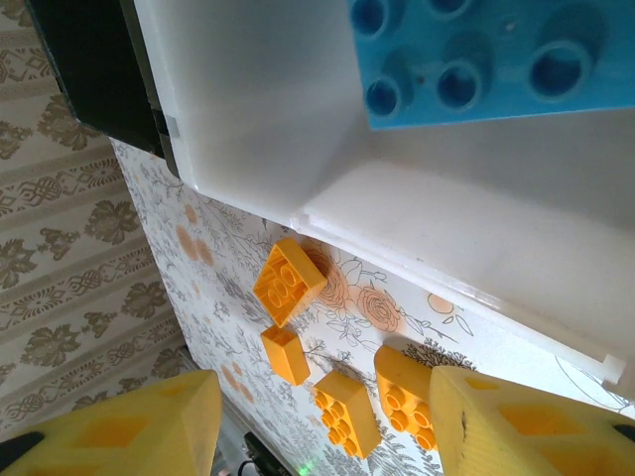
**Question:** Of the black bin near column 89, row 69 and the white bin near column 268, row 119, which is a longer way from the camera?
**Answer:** The black bin

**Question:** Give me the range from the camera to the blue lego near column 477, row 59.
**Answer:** 7.1cm

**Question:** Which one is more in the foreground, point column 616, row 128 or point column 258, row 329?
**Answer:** Point column 616, row 128

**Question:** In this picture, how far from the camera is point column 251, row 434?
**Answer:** 53.5cm

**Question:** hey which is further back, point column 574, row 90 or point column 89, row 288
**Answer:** Point column 89, row 288

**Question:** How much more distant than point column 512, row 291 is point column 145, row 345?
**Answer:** 55.2cm

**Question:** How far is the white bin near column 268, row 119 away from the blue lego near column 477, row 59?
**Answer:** 6.4cm

